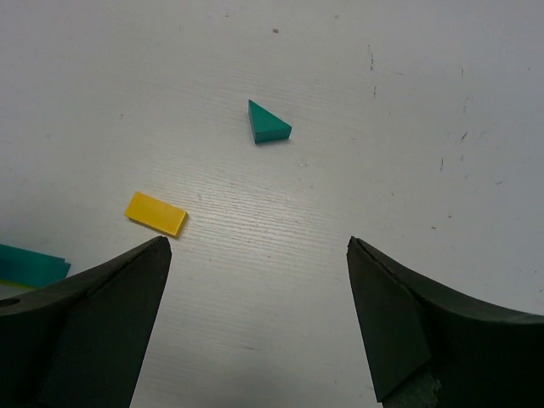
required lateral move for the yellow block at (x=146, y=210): left
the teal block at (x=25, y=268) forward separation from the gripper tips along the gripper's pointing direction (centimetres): 4.2
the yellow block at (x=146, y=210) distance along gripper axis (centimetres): 10.4
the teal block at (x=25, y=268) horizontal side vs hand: left
